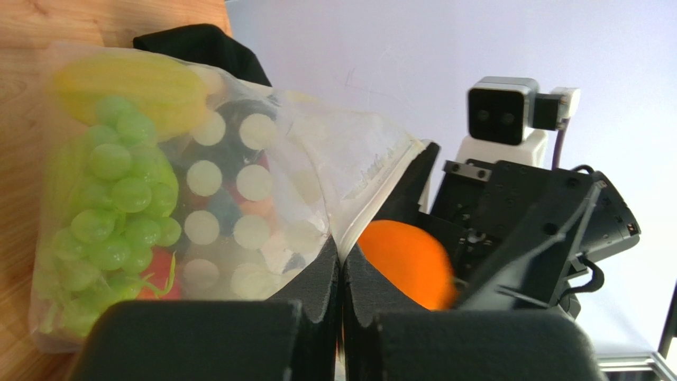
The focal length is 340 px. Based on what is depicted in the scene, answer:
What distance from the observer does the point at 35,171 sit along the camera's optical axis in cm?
25.0

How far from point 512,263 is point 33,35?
1.207 feet

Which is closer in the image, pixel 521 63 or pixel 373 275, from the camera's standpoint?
pixel 373 275

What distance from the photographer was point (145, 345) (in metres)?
0.031

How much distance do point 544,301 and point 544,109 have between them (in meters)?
0.128

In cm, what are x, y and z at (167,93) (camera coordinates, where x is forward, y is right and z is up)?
(21.3, -11.0, 6.3)

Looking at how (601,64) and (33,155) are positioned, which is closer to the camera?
(33,155)

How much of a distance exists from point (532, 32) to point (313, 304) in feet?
2.475

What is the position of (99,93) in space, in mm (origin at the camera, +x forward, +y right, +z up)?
(211, -152, 62)

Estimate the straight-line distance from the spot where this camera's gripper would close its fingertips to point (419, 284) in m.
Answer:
0.047

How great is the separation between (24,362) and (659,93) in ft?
3.267

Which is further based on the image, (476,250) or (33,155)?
(33,155)

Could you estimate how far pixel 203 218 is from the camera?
0.210 m

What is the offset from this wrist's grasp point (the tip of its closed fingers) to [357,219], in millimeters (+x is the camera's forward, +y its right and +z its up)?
(-17, 6, 9)

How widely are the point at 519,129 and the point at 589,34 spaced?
1.939 ft

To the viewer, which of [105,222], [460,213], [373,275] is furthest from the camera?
[460,213]

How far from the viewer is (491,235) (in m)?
0.210

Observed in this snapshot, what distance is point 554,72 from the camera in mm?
669

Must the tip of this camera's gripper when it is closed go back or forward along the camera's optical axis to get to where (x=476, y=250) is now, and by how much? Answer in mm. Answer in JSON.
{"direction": "forward", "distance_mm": 62}

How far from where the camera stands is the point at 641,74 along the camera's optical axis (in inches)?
25.91

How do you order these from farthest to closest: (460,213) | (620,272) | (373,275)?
(620,272)
(460,213)
(373,275)

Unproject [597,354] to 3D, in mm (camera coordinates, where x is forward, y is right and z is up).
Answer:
(931, 697, -442)

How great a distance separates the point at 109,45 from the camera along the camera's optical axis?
0.332m

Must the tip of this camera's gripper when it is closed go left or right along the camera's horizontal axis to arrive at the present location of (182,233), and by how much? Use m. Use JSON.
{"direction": "left", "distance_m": 0.099}

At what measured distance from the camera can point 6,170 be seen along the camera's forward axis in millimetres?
232

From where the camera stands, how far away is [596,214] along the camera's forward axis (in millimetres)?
247

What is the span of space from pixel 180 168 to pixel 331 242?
0.132 metres
